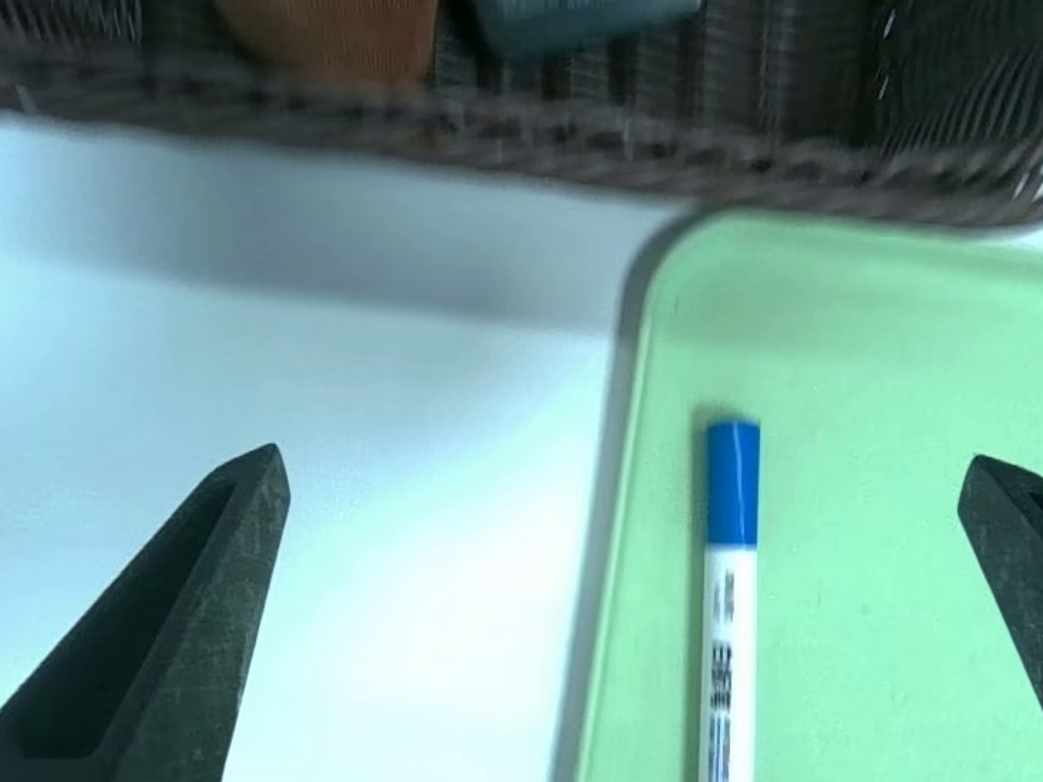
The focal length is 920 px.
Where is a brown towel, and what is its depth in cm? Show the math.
Location: (333, 30)
Opposite edges: (236, 34), (434, 34)
Apparent size = 434 - 236 = 198 px
Physical size ~ 5.0 cm
Depth = focal length * physical size / apparent size = 920 * 5.0 / 198 = 23.2 cm
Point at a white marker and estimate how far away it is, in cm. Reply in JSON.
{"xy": [732, 438], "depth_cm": 27.1}
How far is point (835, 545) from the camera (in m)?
0.285
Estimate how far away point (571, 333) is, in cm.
29.2
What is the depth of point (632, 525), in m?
0.285
